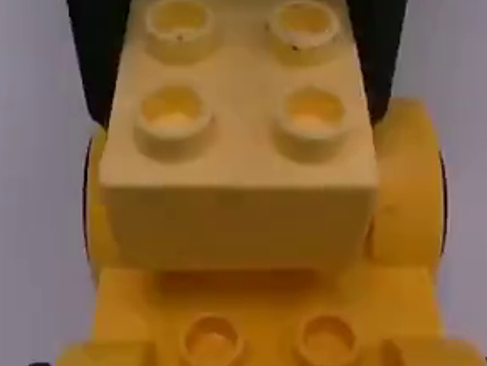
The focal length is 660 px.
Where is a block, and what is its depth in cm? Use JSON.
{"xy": [239, 163], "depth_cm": 8.3}
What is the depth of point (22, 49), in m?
0.170
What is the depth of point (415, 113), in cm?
11.4
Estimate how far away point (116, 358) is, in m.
0.084
